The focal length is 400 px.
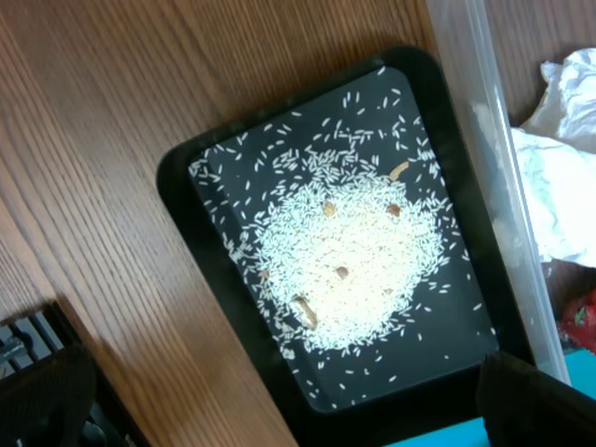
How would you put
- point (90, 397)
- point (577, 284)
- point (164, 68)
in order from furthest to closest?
point (577, 284) > point (164, 68) > point (90, 397)

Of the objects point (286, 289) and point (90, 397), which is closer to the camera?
point (90, 397)

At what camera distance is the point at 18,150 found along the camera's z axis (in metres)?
0.295

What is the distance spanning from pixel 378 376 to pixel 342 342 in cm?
4.7

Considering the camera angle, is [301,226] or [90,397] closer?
[90,397]

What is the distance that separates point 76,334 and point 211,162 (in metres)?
0.198

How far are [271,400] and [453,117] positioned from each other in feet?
0.906

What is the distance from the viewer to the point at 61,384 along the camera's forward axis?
80 mm

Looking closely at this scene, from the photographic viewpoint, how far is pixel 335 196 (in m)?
0.294

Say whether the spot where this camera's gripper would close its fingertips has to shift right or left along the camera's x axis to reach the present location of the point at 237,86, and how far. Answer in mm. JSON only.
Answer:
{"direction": "left", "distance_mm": 38}

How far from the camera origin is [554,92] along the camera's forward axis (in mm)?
255

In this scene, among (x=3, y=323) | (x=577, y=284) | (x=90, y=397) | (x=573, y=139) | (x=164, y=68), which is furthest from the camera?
(x=3, y=323)

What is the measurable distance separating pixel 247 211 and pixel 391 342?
0.159m

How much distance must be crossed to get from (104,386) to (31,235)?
15.0 centimetres

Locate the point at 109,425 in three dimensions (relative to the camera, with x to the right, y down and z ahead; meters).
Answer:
(-0.159, 0.170, 0.333)

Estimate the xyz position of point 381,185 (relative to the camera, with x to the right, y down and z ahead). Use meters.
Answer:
(0.060, -0.027, 0.291)

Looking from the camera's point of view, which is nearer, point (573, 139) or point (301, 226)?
point (573, 139)

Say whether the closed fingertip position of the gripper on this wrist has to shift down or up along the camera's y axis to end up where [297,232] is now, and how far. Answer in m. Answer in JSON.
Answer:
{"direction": "up", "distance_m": 0.027}

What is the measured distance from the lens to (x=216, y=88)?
0.912ft

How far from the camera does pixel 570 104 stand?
0.814 ft

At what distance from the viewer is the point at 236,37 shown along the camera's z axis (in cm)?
26.7

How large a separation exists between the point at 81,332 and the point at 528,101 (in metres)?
0.391

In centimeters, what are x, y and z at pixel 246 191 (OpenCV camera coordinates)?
(-3.8, -2.3, 29.6)

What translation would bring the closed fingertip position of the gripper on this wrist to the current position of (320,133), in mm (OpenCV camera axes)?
(19, -97, 186)

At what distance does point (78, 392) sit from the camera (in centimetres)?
8.7

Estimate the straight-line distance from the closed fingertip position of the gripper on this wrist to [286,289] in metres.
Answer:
0.225

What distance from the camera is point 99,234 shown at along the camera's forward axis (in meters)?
0.314
